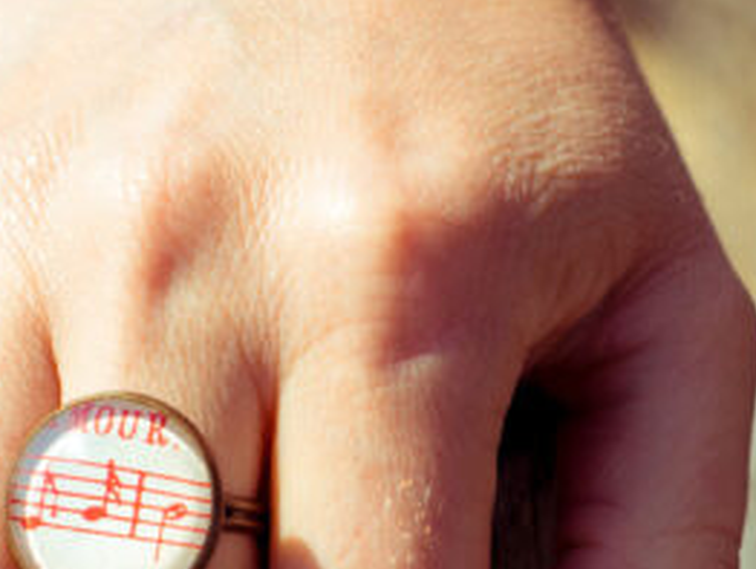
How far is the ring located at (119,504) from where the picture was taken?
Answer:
The depth is 21.5 cm.
